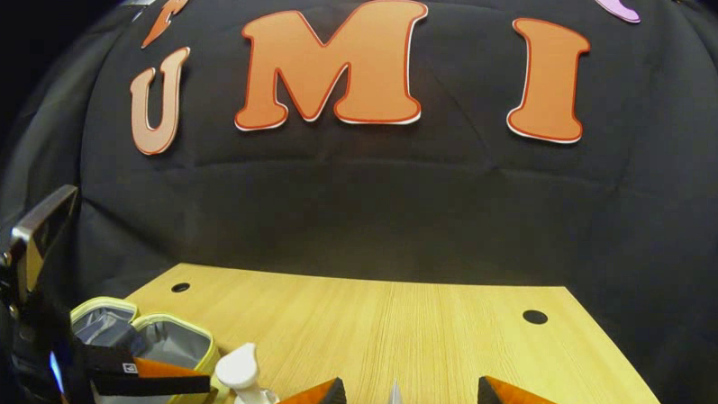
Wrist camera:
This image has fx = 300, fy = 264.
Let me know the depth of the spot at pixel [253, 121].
Roughly 0.538 m.
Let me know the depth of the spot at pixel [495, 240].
Roughly 0.538 m.
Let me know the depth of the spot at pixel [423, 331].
Roughly 0.443 m.
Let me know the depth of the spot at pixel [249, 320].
Roughly 0.486 m.
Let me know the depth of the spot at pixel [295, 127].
Roughly 0.531 m.
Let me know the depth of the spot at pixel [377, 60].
Roughly 0.462 m.
